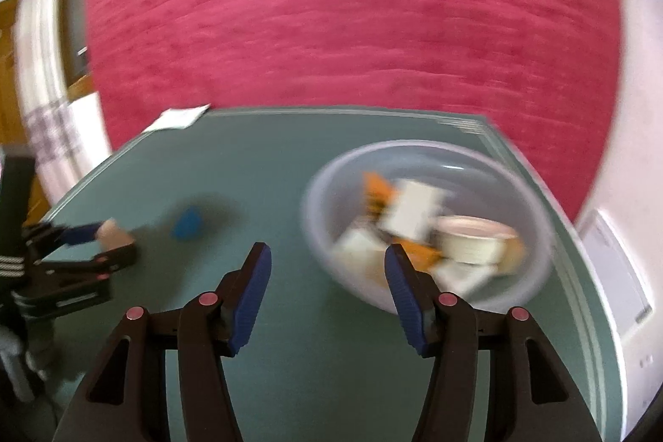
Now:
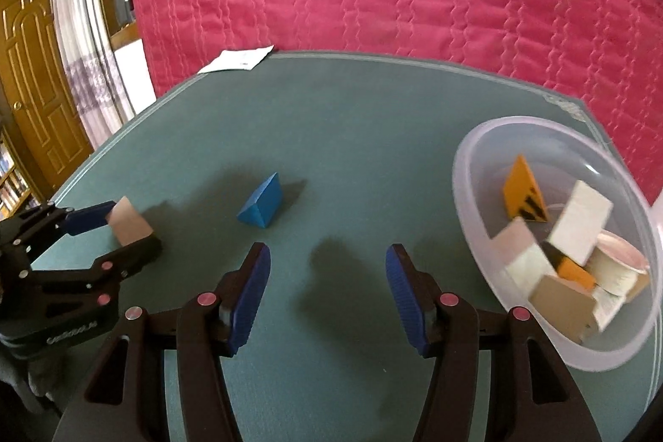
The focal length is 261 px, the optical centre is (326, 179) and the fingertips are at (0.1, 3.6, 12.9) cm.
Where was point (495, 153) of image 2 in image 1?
[357, 175]
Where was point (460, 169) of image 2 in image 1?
[313, 190]
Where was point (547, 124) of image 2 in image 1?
[412, 144]
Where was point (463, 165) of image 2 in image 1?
[316, 187]
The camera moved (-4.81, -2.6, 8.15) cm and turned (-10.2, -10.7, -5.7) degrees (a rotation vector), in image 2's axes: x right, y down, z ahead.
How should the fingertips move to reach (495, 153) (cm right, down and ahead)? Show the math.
Match in image 1: (357, 175)
Lens distortion: too large to triangulate
Depth by eye ≈ 18.1 cm
Right of the camera ≈ 13.9 cm
Down from the camera ≈ -2.2 cm
Offset = (right, down, depth) - fingertips = (13.9, -2.2, 18.1) - (0.1, 3.6, 12.9) = (13.8, -5.8, 5.2) cm
Between the fingers? no
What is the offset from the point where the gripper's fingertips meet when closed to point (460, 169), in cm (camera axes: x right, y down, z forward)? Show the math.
Match in image 1: (313, 190)
Lens distortion: too large to triangulate
Depth by eye ≈ 14.9 cm
Right of the camera ≈ 8.5 cm
Down from the camera ≈ -0.6 cm
Offset = (right, down, depth) - fingertips = (8.5, -0.6, 14.9) - (0.1, 3.6, 12.9) = (8.4, -4.2, 2.0) cm
Between the fingers? no
